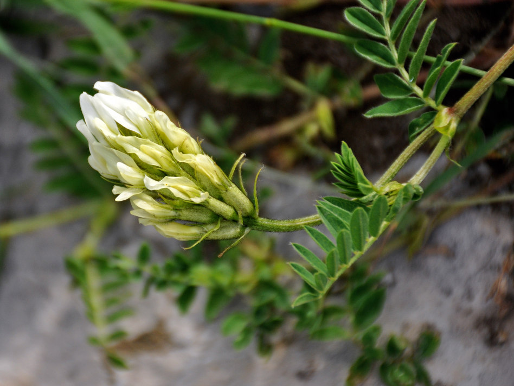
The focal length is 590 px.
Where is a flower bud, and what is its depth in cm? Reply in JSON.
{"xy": [159, 166], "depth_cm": 10.4}
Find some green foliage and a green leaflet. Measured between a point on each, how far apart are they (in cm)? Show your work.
Green foliage: pixel (347, 245), depth ≈ 10.6 cm
Green leaflet: pixel (396, 107), depth ≈ 11.2 cm
Offset across the image ≈ 2.8 cm
Depth offset = 11.2 − 10.6 = 0.6 cm
Total distance = √(offset across the image² + depth offset²) = √(2.8² + 0.6²) = 2.9 cm
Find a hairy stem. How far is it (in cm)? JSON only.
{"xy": [282, 224], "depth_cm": 10.3}
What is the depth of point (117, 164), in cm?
10.3
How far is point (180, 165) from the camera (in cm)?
10.6
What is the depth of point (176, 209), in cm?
10.5
